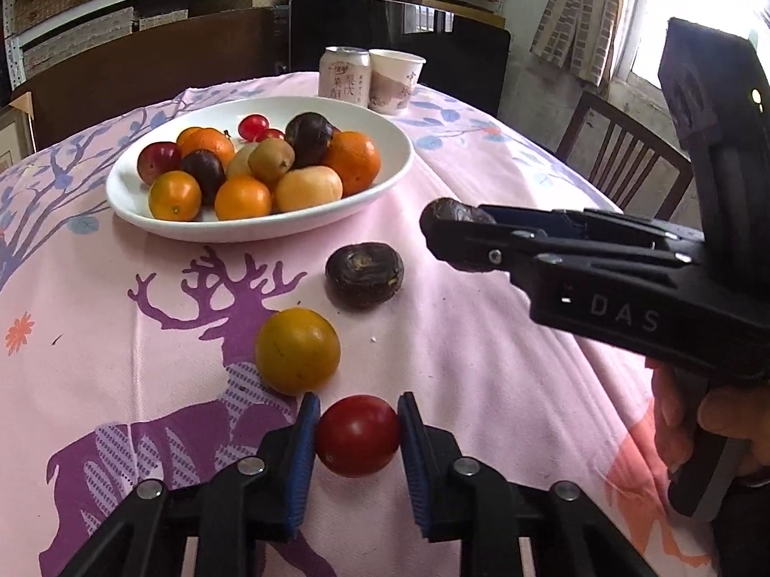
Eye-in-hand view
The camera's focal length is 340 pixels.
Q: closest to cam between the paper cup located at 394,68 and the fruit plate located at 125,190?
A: the fruit plate
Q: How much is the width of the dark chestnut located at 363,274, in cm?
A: 4.1 cm
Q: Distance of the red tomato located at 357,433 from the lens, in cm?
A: 10.6 cm
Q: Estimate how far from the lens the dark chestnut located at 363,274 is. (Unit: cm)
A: 17.3 cm
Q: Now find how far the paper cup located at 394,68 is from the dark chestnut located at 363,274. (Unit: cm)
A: 32.2 cm
